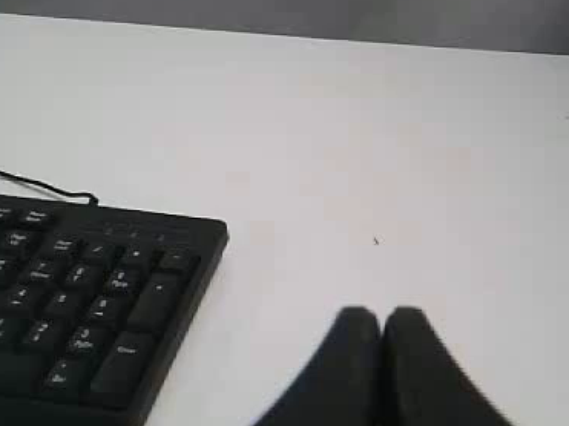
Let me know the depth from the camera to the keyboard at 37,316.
13.5 in.

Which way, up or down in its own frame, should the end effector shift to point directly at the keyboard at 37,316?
Down.

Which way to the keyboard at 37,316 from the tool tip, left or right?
Left.

